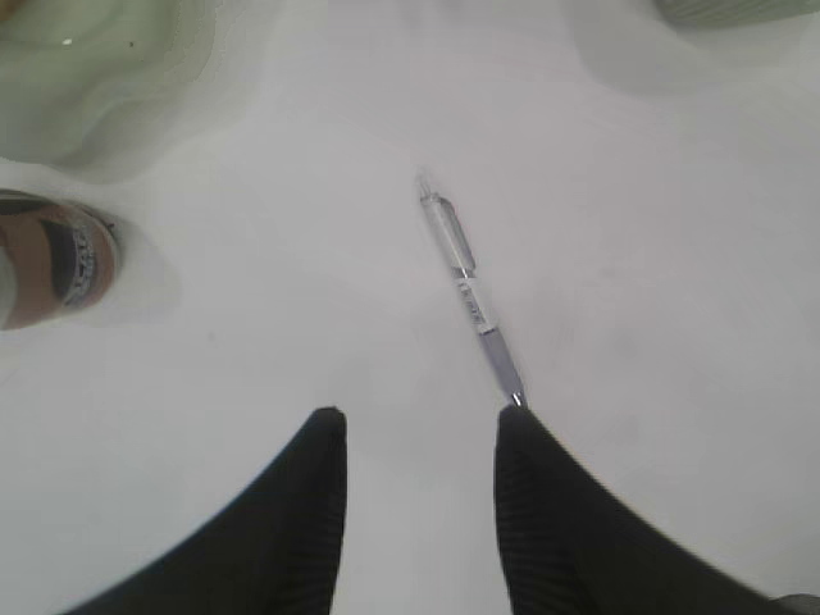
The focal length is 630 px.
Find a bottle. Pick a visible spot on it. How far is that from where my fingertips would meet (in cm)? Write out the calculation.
Where the fingertips would meet: at (422, 452), depth ≈ 12.0 cm
Bottle: at (58, 246), depth ≈ 24.9 cm
Ahead = object depth - fingertip depth = 24.9 - 12.0 = 12.9 cm
Right of the fingertips ≈ -14.0 cm
Down from the fingertips ≈ -4.7 cm
Total distance = √(ahead² + right² + down²) = √(12.9² + (-14.0)² + (-4.7)²) = 19.6 cm
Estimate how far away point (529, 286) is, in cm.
36.8
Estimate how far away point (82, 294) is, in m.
0.282
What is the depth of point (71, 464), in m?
0.330
